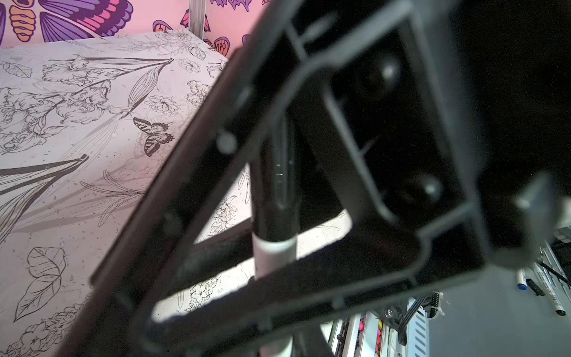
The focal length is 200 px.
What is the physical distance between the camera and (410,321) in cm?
32.9

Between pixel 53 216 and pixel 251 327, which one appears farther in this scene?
pixel 53 216

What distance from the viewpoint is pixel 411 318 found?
1.018 feet

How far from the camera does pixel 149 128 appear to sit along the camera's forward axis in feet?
1.22

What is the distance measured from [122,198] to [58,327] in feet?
0.46

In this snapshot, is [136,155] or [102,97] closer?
[136,155]

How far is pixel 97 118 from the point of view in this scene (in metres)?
0.34

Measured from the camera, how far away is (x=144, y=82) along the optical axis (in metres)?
0.44

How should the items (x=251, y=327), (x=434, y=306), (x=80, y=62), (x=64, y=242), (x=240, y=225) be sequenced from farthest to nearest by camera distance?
(x=80, y=62) → (x=434, y=306) → (x=64, y=242) → (x=240, y=225) → (x=251, y=327)

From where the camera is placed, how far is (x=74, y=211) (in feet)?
0.84

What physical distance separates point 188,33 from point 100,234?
618mm

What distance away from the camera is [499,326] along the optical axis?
0.39m

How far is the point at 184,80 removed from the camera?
1.602 ft

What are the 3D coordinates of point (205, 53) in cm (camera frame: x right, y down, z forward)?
(-20.4, -33.5, 59.6)

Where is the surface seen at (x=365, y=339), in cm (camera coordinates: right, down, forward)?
(13.4, 22.5, 29.3)

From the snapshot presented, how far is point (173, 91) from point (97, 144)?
19.5cm

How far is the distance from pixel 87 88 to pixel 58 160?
165 mm

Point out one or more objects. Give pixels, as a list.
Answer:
- capped pen (274, 250)
